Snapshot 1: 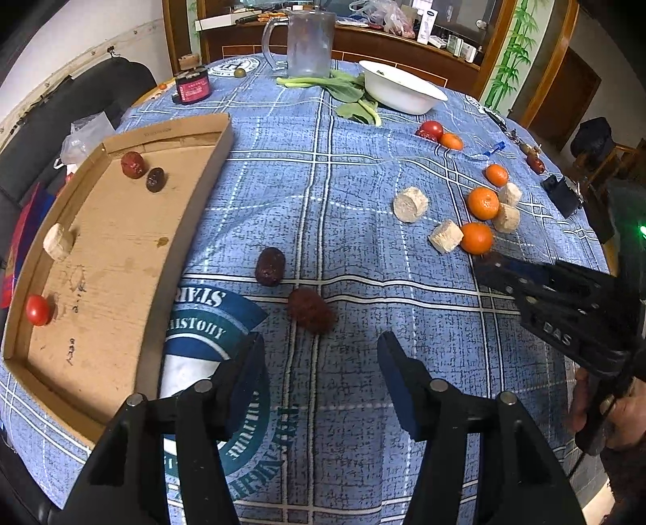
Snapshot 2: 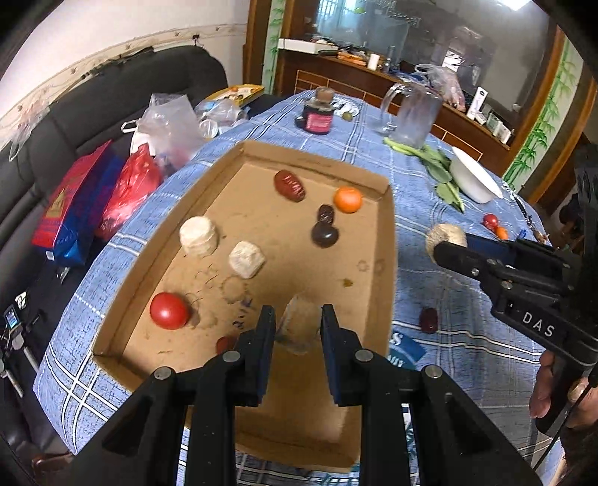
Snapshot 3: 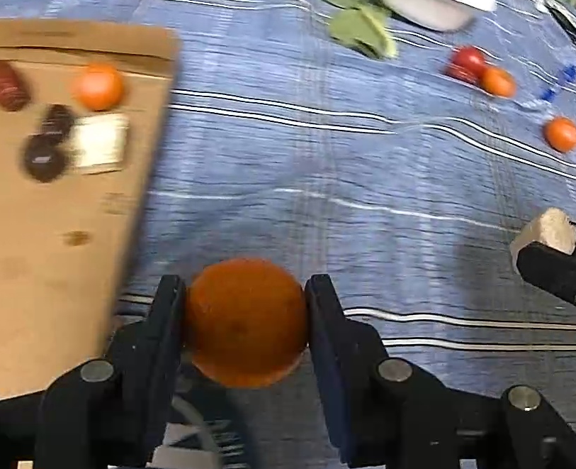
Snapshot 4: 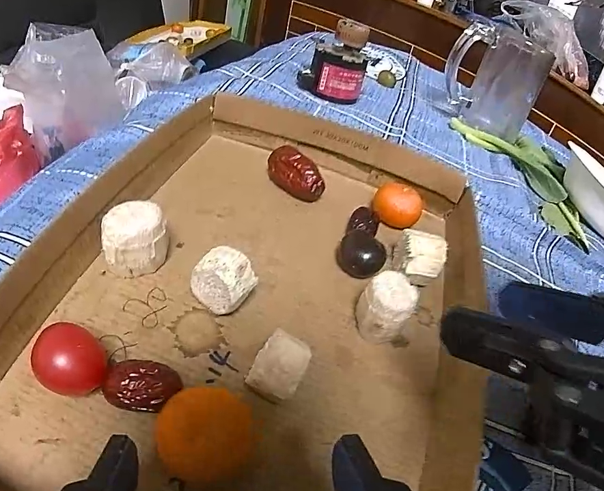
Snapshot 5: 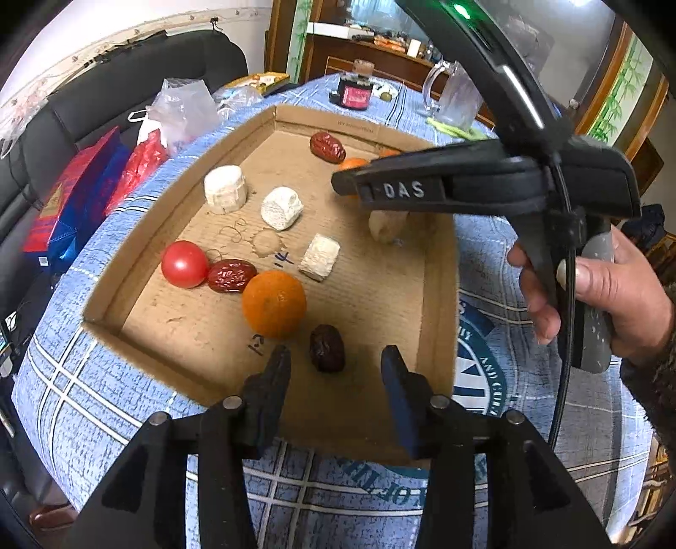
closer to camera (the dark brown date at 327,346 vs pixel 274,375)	pixel 274,375
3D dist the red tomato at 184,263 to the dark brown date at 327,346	10 cm
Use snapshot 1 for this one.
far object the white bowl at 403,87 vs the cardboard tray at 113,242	the white bowl
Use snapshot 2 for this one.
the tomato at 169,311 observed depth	15 cm
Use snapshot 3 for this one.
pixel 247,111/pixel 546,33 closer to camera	pixel 247,111
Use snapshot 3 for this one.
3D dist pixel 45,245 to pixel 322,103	21 cm
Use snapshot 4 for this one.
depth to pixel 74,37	62 cm
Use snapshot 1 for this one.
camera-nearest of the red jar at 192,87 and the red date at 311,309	the red date
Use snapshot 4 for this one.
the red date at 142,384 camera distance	14 cm
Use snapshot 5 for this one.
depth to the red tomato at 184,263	13 cm
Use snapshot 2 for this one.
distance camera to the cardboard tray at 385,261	21 cm
